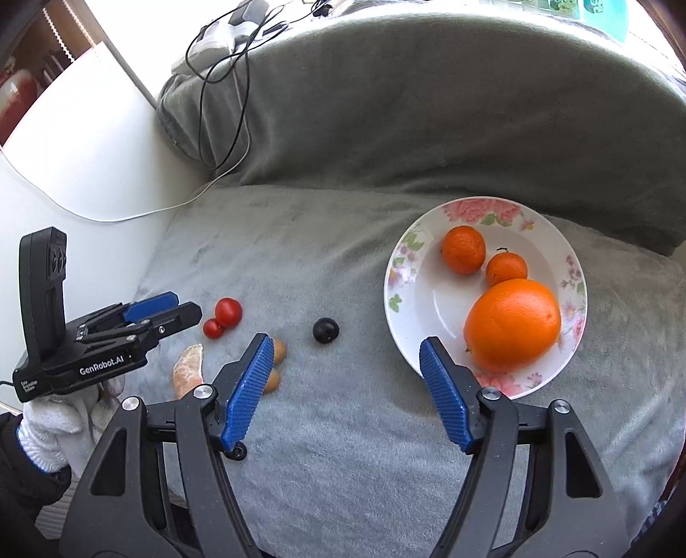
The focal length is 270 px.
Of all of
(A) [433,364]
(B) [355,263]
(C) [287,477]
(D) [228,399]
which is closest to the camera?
(D) [228,399]

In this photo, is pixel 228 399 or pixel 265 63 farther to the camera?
pixel 265 63

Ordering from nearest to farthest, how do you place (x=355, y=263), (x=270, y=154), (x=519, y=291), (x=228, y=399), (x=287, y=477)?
(x=228, y=399), (x=519, y=291), (x=287, y=477), (x=355, y=263), (x=270, y=154)

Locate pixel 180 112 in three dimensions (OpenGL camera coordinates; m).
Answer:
(-0.259, 0.260, -0.299)

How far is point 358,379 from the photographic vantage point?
21.5 cm

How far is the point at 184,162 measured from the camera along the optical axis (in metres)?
0.410

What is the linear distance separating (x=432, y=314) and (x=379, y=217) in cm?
12.3

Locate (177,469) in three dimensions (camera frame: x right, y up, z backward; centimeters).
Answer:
(-19.8, -23.0, -21.0)

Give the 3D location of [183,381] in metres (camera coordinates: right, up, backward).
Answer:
(-0.175, -0.114, -0.239)

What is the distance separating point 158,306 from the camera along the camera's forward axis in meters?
0.208

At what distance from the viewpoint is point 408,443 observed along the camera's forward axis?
17.8 cm

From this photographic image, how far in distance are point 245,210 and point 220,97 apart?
0.170 metres

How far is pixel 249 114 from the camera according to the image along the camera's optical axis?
0.933 feet

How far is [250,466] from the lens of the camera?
19.8 cm

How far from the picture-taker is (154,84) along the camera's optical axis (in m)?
0.279

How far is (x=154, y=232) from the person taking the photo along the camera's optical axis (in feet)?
1.302

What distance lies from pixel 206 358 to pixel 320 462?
17.5 centimetres

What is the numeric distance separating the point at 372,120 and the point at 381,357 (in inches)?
9.09

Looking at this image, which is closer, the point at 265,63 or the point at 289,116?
the point at 265,63

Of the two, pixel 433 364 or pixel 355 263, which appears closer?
pixel 433 364

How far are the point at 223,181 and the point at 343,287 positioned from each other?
0.327m

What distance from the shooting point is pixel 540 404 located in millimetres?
153

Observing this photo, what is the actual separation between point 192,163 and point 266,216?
0.844 feet
